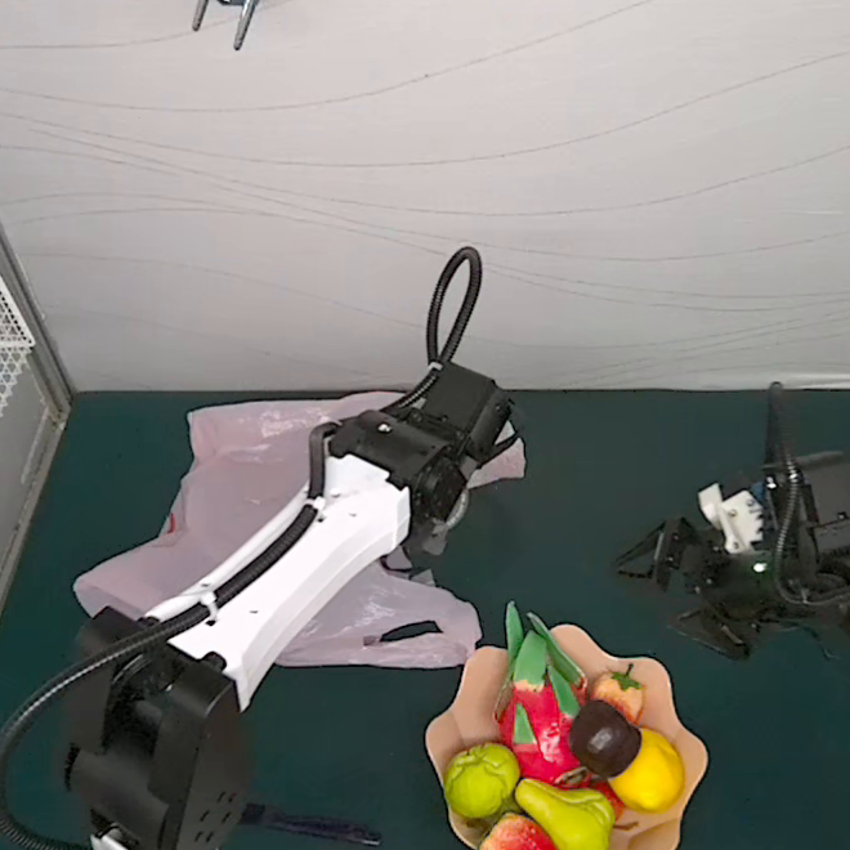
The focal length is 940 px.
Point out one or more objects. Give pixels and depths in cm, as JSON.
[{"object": "green pear", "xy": [578, 823], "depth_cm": 80.4}, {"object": "red apple", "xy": [514, 849], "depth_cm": 77.0}]
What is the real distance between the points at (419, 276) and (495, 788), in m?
0.605
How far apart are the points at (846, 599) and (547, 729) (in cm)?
30.5
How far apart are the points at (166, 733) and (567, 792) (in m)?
0.446
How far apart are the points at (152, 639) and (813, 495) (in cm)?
47.6
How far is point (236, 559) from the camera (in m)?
0.546
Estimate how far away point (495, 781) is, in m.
0.812
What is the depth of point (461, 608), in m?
0.927
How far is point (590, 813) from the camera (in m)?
0.807
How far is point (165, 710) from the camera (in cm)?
47.9
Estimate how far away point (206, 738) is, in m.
0.472
